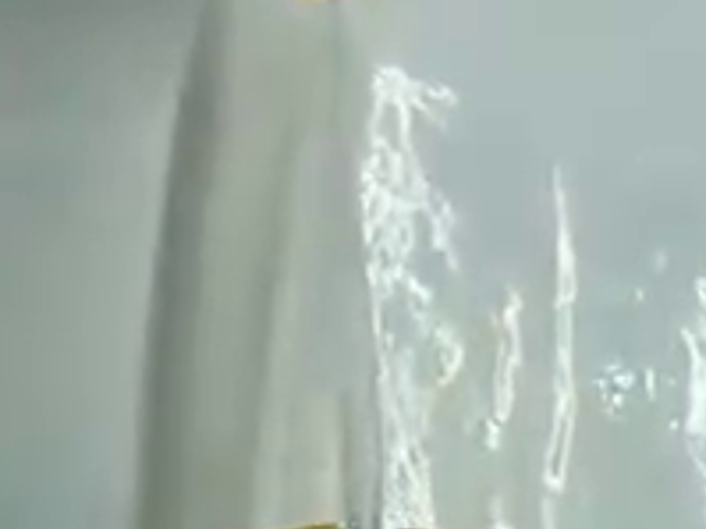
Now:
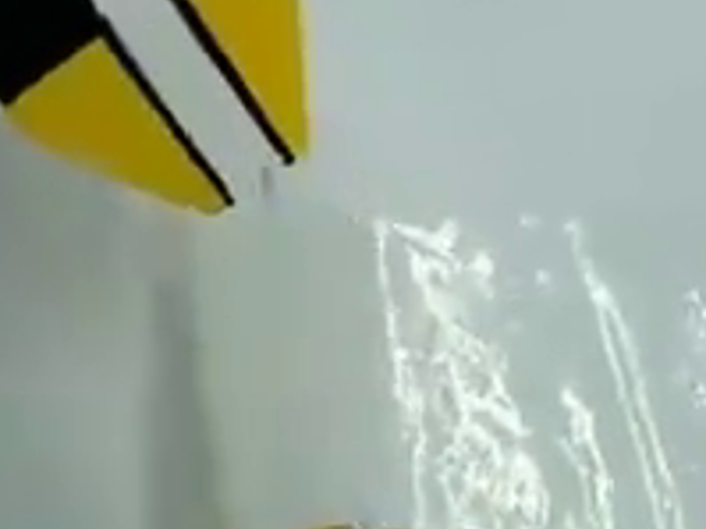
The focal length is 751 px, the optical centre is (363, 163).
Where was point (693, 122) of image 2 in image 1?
[678, 102]
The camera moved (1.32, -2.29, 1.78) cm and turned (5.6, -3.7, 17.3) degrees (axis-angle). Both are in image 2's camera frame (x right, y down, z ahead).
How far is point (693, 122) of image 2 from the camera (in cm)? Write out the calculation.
Match in image 1: (678, 102)
Lens distortion: too large to triangulate
Depth ≈ 27.4 cm
